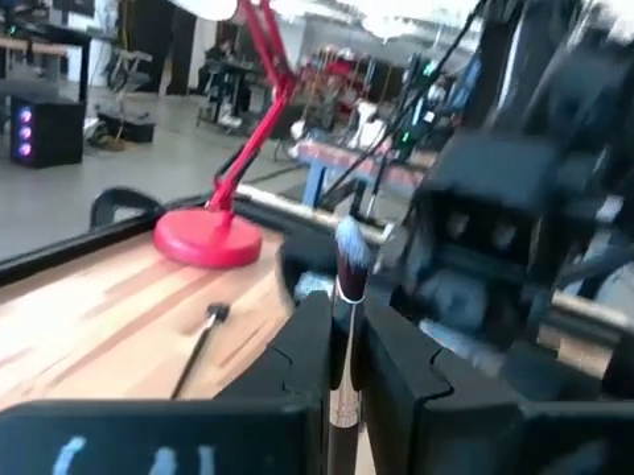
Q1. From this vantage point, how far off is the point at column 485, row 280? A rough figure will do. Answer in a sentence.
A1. The distance between the lens and the point at column 485, row 280 is 19 cm.

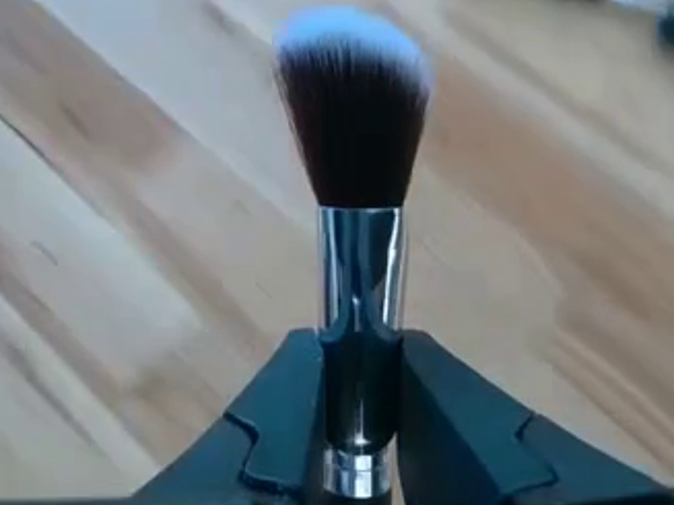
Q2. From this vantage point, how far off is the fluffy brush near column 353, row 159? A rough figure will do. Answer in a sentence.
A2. The distance between the lens and the fluffy brush near column 353, row 159 is 9 cm.

